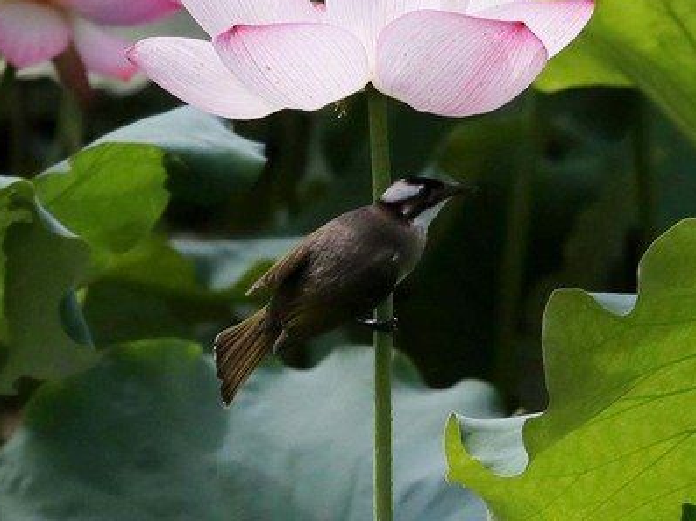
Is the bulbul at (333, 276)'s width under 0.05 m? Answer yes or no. No.
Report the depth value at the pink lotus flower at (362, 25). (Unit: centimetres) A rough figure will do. 166 cm.
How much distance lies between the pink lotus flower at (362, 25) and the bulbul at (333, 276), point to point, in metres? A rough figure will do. 0.14 m.
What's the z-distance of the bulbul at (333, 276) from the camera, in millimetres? 1642 mm.
